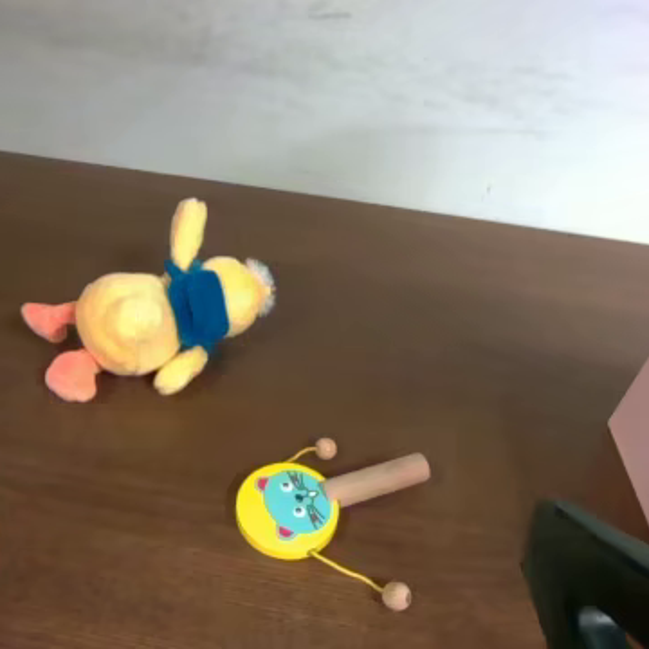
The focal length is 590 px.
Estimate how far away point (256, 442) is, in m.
0.327
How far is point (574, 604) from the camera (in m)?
0.083
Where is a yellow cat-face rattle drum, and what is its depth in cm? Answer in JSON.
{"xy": [289, 502], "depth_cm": 28.3}
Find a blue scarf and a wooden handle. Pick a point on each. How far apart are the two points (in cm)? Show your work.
Blue scarf: pixel (197, 298), depth ≈ 34.7 cm
Wooden handle: pixel (368, 484), depth ≈ 29.6 cm
Gap in the image plane ≈ 13.3 cm
Depth gap = 34.7 − 29.6 = 5.1 cm
Straight-line distance = √(gap in the image plane² + depth gap²) = √(13.3² + 5.1²) = 14.2 cm
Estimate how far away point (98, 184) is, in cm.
59.0
